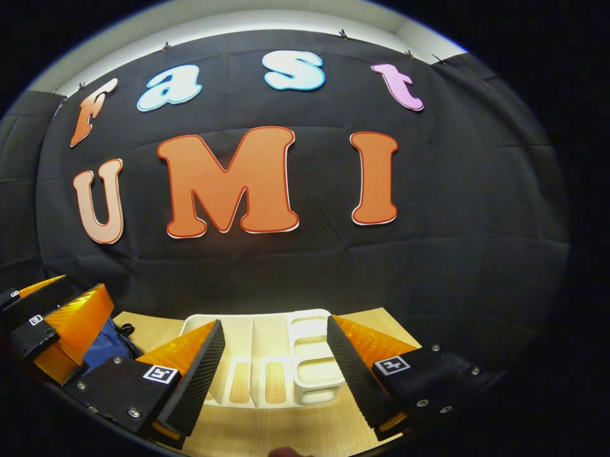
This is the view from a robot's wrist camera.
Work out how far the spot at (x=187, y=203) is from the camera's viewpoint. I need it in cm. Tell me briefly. The depth is 45.7 centimetres.
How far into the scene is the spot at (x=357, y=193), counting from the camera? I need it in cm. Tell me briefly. Roughly 54.7 centimetres.
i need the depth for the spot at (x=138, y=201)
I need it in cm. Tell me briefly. 42.8 centimetres or so.
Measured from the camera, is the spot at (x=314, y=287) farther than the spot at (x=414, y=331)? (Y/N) N
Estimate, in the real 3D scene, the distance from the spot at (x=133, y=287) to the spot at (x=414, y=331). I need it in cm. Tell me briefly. Around 121.8 centimetres, point to point.
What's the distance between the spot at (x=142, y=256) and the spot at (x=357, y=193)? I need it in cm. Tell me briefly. Around 68.0 centimetres, point to point.
